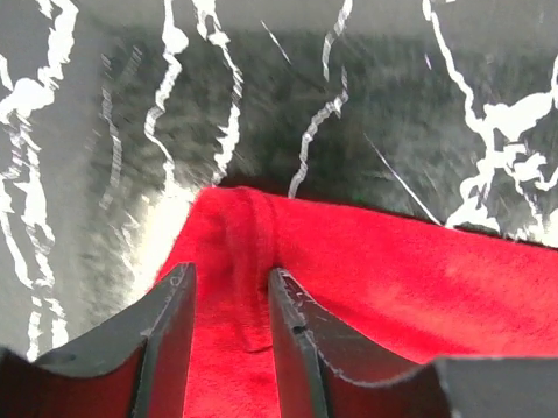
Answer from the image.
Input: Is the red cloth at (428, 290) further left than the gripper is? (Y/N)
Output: N
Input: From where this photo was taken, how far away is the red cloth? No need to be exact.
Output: Estimated at 0.15 m.
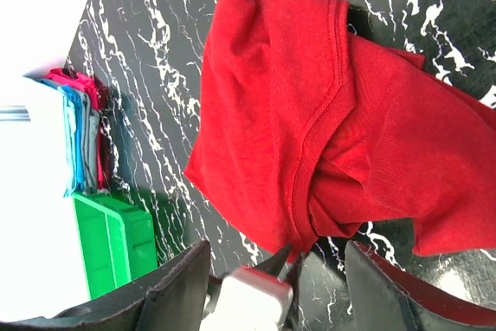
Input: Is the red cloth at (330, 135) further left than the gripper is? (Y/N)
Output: N
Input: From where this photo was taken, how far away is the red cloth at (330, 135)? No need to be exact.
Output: Estimated at 0.30 m.
